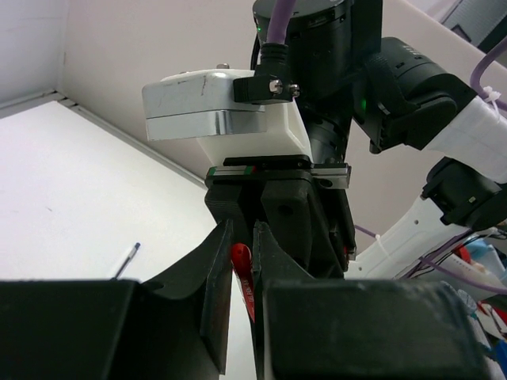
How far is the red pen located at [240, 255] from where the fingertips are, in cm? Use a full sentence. The straight-line distance between the gripper tips and the red pen located at [240, 255] is 2.2 centimeters.
